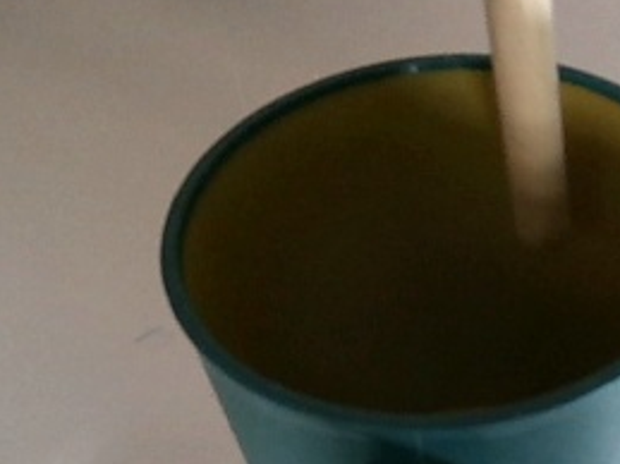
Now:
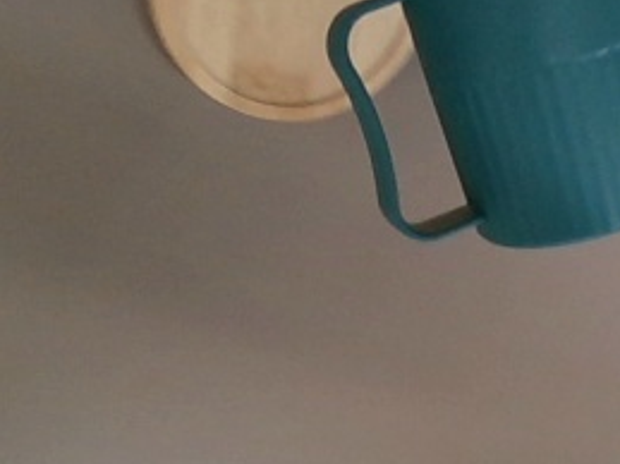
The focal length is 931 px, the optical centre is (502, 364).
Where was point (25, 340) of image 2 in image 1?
out of view
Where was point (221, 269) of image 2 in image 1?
out of view
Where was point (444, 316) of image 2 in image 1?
hidden
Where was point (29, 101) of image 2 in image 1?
out of view
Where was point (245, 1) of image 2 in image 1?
out of view
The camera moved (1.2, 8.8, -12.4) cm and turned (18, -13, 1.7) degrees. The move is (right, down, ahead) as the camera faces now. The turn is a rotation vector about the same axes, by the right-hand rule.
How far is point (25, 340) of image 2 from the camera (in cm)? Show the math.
Same point in image 1: out of view, so can't triangulate
Depth ≈ 52.7 cm
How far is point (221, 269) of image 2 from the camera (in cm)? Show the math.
Same point in image 1: out of view, so can't triangulate
Depth ≈ 54.8 cm
